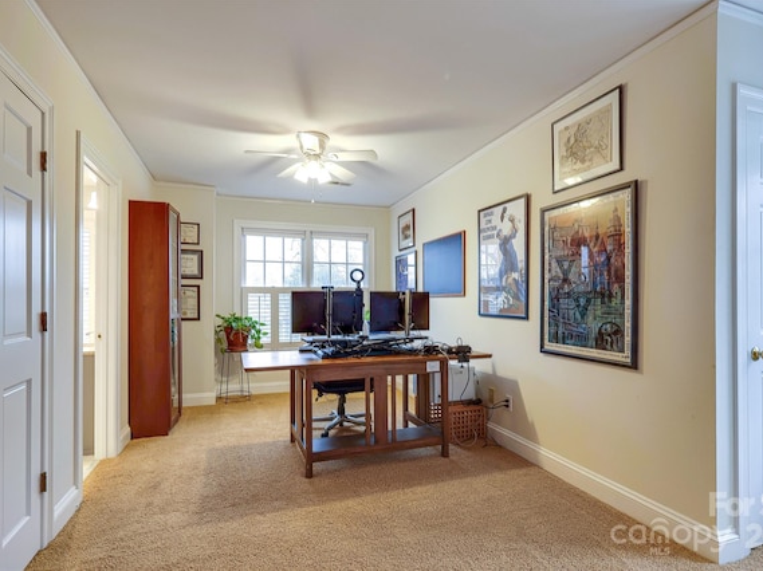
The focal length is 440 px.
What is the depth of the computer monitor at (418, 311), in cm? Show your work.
Edge pixels: (419, 291), (419, 330)
Real span ≈ 32.2 cm
Span in pixels = 330 − 291 = 39 px
Depth = focal length × real span ÷ span in pixels = 440 × 32.2 ÷ 39 = 363.3 cm
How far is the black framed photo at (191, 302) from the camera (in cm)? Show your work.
Edge pixels: (190, 284), (190, 321)
Real span ≈ 41.9 cm
Span in pixels = 321 − 284 = 37 px
Depth = focal length × real span ÷ span in pixels = 440 × 41.9 ÷ 37 = 498.3 cm
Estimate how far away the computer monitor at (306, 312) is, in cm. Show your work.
Edge pixels: (309, 289), (309, 335)
Real span ≈ 34.6 cm
Span in pixels = 335 − 289 = 46 px
Depth = focal length × real span ÷ span in pixels = 440 × 34.6 ÷ 46 = 331.0 cm
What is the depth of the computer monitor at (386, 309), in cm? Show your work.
Edge pixels: (386, 291), (386, 332)
Real span ≈ 32.9 cm
Span in pixels = 332 − 291 = 41 px
Depth = focal length × real span ÷ span in pixels = 440 × 32.9 ÷ 41 = 353.1 cm
